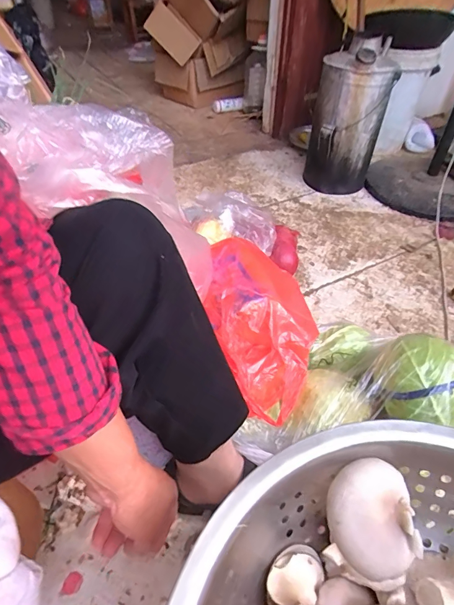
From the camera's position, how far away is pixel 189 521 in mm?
569

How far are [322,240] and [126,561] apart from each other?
0.875 metres

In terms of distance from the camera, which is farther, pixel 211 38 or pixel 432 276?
pixel 211 38

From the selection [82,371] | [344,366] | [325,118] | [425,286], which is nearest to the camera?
[82,371]

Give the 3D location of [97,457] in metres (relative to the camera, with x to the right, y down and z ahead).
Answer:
(-0.109, 0.131, 0.315)

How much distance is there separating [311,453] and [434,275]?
2.729 ft

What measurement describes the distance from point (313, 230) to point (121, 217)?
84.1 cm

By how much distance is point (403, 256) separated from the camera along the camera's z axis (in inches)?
40.01

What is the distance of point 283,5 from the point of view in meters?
1.092

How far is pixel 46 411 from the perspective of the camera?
28.1 centimetres

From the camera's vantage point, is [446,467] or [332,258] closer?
[446,467]

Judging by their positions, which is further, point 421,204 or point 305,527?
point 421,204

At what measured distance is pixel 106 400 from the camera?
308 millimetres

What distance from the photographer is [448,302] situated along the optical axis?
35.04 inches

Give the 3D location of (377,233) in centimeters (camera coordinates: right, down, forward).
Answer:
(44.0, -20.2, 109.1)

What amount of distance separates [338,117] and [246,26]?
26.59 inches

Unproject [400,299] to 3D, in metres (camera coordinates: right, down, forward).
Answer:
(0.426, -0.008, 0.913)

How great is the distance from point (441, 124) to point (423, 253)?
0.880 m

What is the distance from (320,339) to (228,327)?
215mm

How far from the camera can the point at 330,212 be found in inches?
46.29

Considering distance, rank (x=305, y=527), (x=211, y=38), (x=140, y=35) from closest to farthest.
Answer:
(x=305, y=527), (x=211, y=38), (x=140, y=35)

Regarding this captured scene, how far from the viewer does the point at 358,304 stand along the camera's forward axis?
90.5cm

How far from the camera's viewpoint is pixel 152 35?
159.5 centimetres
